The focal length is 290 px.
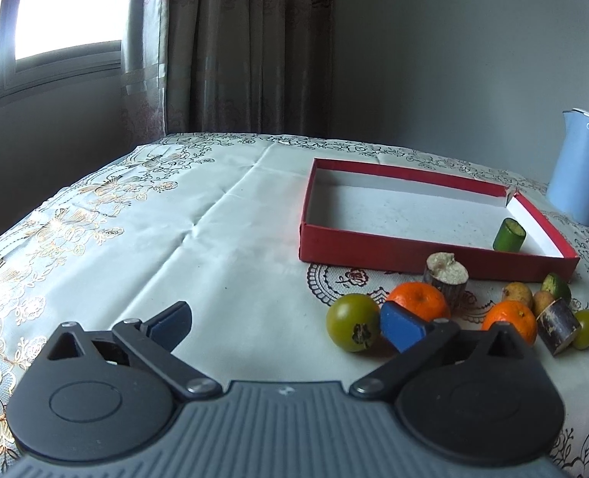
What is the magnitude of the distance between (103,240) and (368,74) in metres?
1.21

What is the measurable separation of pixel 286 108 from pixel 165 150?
0.75 metres

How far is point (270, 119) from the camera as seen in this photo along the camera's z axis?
935mm

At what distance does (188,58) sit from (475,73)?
1.01m

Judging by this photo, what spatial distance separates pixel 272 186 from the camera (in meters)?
0.36

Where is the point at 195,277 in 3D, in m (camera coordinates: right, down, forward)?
(-0.075, 0.029, 0.207)

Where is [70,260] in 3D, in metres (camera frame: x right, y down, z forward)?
(-0.208, 0.021, 0.206)

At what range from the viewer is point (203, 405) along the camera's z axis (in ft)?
0.17

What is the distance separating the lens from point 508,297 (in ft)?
0.58

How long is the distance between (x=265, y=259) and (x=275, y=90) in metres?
0.84

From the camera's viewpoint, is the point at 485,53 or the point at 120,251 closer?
the point at 120,251

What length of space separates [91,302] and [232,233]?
14.0cm

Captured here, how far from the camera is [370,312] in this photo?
0.15 metres

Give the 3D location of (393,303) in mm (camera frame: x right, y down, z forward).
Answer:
(49, 32, 132)

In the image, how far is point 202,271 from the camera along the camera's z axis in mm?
213

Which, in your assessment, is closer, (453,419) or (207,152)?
(453,419)

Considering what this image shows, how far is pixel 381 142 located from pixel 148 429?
4.220 feet

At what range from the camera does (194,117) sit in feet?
2.27

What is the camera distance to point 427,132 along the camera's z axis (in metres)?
1.03

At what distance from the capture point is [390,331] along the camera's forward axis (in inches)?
4.89

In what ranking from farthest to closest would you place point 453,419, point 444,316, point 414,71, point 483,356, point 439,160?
point 414,71 > point 439,160 > point 444,316 > point 483,356 > point 453,419

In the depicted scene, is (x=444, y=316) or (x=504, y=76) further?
(x=504, y=76)

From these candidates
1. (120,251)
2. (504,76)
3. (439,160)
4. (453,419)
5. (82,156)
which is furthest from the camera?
(504,76)
